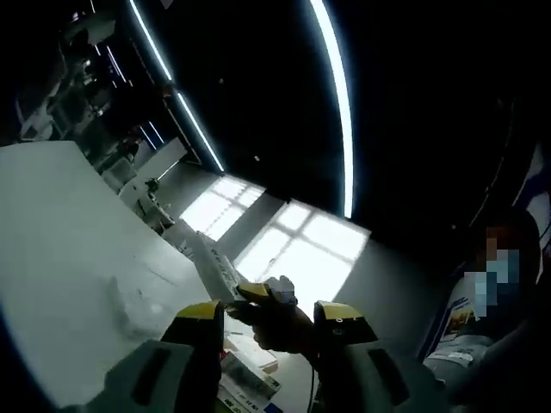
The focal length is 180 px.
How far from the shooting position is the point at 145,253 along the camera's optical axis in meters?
0.530

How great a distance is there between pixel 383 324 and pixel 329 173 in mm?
2387

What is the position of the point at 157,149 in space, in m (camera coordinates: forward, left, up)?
(4.774, 3.756, 2.268)

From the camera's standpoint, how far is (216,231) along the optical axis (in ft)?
12.287

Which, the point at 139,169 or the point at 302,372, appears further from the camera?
the point at 139,169

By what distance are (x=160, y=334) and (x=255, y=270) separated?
2806 millimetres

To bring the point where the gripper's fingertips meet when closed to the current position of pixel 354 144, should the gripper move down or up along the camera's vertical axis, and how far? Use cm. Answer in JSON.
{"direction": "up", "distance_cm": 82.9}

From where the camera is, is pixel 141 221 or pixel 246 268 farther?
pixel 246 268

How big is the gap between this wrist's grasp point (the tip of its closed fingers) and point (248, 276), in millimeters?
2969

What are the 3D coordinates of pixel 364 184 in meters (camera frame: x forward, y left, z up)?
(2.347, -1.316, 0.492)

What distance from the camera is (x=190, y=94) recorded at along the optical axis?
3076 millimetres

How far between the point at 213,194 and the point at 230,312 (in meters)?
4.632

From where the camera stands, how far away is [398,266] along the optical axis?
2.185m

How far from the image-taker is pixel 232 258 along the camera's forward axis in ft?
10.473

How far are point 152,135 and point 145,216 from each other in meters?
3.276

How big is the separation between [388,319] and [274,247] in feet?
7.210

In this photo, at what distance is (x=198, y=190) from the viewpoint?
15.627 feet

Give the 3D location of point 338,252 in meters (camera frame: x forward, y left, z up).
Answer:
(2.694, -1.034, -0.525)

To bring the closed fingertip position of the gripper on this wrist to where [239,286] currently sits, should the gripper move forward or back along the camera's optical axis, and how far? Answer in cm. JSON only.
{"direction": "forward", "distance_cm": 11.7}

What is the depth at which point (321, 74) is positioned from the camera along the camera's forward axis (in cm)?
152.3

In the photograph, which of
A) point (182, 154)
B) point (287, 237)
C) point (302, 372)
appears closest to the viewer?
point (302, 372)

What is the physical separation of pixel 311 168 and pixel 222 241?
2166 millimetres

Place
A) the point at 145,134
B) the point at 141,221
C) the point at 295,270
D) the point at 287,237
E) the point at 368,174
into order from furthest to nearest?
the point at 145,134
the point at 287,237
the point at 295,270
the point at 368,174
the point at 141,221

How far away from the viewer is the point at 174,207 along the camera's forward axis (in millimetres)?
4595

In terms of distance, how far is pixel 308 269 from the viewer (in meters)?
2.686

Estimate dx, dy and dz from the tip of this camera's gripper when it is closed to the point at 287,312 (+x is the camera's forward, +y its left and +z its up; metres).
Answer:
(0.162, -0.029, -0.112)

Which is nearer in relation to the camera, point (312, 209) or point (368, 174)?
point (368, 174)
